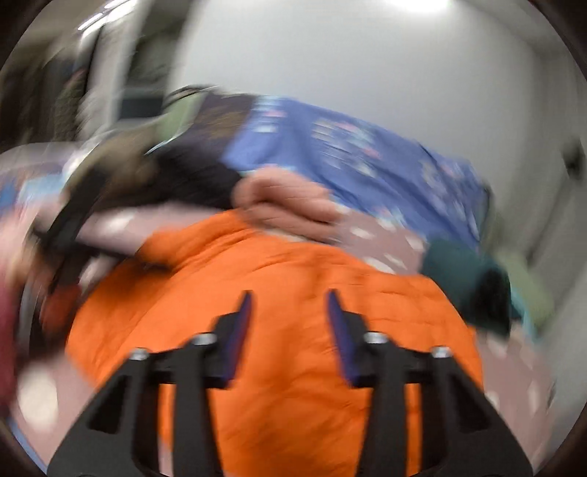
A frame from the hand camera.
closer one? the spot at 152,120 / the spot at 250,165
Answer in a sentence.
Of the spot at 152,120 and the spot at 250,165, the camera is closer to the spot at 250,165.
what depth is the spot at 248,145 at
Answer in a sentence.
Seen from the camera, the spot at 248,145 lies at a depth of 1102 mm.
How far apart are the spot at 183,124 and the spot at 250,165 in real space, point to point? Answer in a sentence.
The distance of the spot at 183,124 from the spot at 250,165 is about 675 mm.
Which is farther from the spot the photo was taken from, the spot at 283,171 or the spot at 291,130? Answer in a sentence.
Of the spot at 283,171 and the spot at 291,130, the camera is farther from the spot at 291,130.
How far does the camera sit from the spot at 183,124? Answer in a sentence.
Judging by eye, the spot at 183,124 is 1244 mm from the camera.
